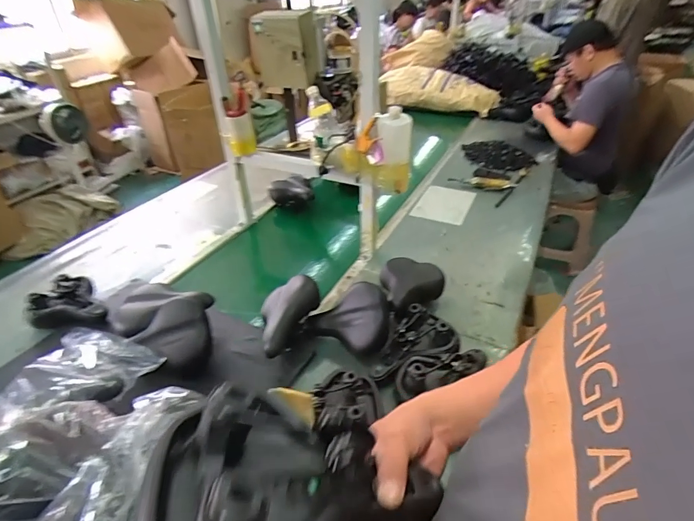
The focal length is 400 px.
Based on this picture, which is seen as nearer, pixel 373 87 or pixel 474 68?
pixel 373 87

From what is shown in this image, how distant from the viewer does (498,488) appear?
0.837 ft

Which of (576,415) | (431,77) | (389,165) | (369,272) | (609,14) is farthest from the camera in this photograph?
(431,77)

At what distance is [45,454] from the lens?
0.578m

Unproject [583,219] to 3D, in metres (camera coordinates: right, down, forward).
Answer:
(1.192, -0.208, 2.005)

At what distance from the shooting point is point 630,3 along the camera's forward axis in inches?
77.81

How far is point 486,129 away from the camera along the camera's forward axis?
2.374 metres

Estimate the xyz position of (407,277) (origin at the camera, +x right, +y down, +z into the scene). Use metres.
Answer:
(0.167, 0.046, 1.093)

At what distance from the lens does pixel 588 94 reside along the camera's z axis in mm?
1713

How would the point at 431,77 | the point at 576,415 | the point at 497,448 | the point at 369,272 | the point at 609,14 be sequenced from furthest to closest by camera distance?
the point at 431,77
the point at 609,14
the point at 369,272
the point at 497,448
the point at 576,415

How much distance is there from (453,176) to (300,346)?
3.713 ft

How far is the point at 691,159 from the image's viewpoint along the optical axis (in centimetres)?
25.0

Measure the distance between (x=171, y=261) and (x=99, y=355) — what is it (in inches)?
21.69

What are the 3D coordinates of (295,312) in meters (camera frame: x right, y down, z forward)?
(-0.130, 0.131, 1.002)

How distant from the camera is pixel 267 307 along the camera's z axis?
1125mm

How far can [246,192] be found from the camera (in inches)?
57.92

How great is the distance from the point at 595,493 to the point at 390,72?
2.824m

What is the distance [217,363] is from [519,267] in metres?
0.936

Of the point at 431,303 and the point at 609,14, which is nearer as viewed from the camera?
the point at 431,303

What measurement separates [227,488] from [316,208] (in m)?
1.504

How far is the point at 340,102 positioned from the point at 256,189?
1.917 ft

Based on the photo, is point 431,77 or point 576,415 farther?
point 431,77

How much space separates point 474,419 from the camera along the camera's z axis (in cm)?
41.8
